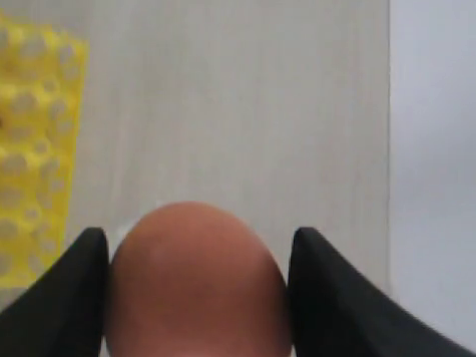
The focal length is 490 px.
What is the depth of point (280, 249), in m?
0.487
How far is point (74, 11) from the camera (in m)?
0.433
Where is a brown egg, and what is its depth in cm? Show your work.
Position in the image: (198, 325)
Edge pixels: (110, 297), (285, 297)
Apparent span = 285 - 110 = 175 px
Physical span: about 3.8 cm
Depth = focal length * physical span / apparent span = 490 * 3.8 / 175 = 10.6 cm
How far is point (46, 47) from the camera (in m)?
0.406
